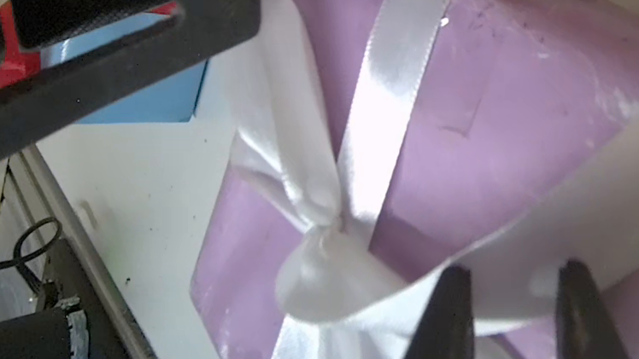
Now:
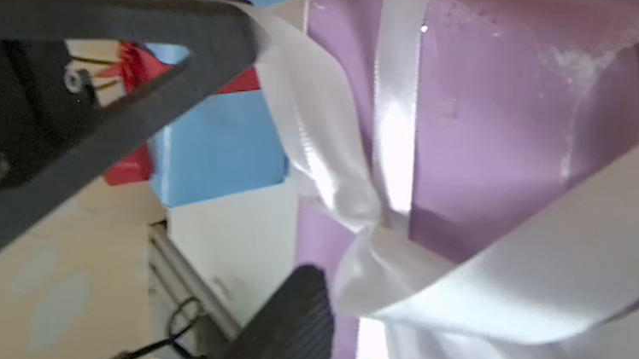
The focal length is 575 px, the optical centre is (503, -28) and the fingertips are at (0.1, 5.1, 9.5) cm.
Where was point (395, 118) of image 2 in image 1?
[380, 111]
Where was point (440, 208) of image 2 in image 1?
[420, 226]
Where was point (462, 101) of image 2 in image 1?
[479, 118]
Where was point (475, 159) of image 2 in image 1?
[478, 186]
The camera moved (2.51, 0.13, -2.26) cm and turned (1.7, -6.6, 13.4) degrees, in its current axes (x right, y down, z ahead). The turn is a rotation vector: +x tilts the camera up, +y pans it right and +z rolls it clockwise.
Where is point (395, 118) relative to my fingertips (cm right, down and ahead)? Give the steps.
Same point in image 1: (380, 111)
Lens distortion: small
Without the rotation = (380, 111) rotated by (-1.7, 6.6, -13.4) degrees = (484, 144)
Disparity in x = 484 - 395 = 89 px
Pixels from centre = 484 - 503 = -19 px
Depth = (focal length * move right - pixels from centre * move ahead) / disparity = (575 * 2.51 - (-19) * (-2.26)) / 89 = (1443.25 - 42.94) / 89 = 1400.31 / 89 = 15.7 cm
Right of the camera: about -2.9 cm
Down from the camera: about 3.8 cm
From the fingertips = (right, down, depth) - fingertips = (-2.9, 3.8, 15.7) - (0.1, 5.1, 9.5) = (-3.0, -1.3, 6.2) cm
Between the fingers? no
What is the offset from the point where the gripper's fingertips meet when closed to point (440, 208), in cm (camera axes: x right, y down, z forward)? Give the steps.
Same point in image 1: (420, 226)
Lens distortion: small
Without the rotation = (420, 226) rotated by (-1.7, 6.6, -13.4) degrees = (549, 250)
Disparity in x = 549 - 440 = 109 px
Pixels from centre = 549 - 503 = 46 px
Depth = (focal length * move right - pixels from centre * move ahead) / disparity = (575 * 2.51 - 46 * (-2.26)) / 109 = (1443.25 - (-103.96)) / 109 = 1547.21 / 109 = 14.2 cm
Right of the camera: about -1.5 cm
Down from the camera: about 5.4 cm
From the fingertips = (right, down, depth) - fingertips = (-1.5, 5.4, 14.2) - (0.1, 5.1, 9.5) = (-1.6, 0.3, 4.7) cm
Between the fingers? no
